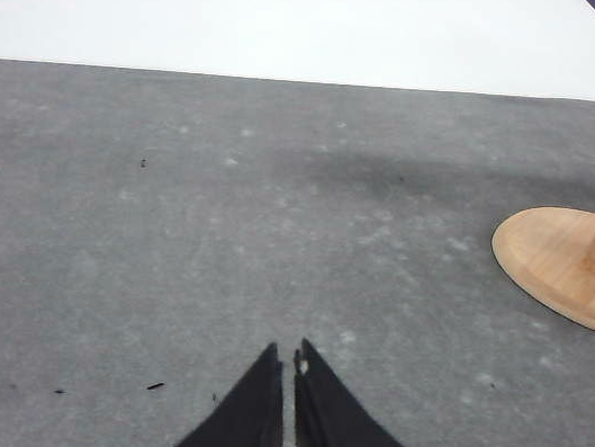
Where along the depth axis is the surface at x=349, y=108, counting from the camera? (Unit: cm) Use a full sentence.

The surface at x=349, y=108 lies at roughly 63.9 centimeters from the camera.

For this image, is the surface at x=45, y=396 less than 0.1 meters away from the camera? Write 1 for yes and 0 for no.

0

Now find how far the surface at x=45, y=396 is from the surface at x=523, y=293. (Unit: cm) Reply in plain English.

Straight-line distance, the surface at x=523, y=293 to the surface at x=45, y=396: 29.7 centimeters.

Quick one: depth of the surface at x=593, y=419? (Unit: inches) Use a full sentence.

From the viewpoint of this photo, the surface at x=593, y=419 is 10.4 inches away.

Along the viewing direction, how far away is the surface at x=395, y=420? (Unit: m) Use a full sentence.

The surface at x=395, y=420 is at a depth of 0.249 meters.

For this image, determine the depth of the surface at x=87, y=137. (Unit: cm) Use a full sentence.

From where the picture was taken, the surface at x=87, y=137 is about 48.6 centimeters away.

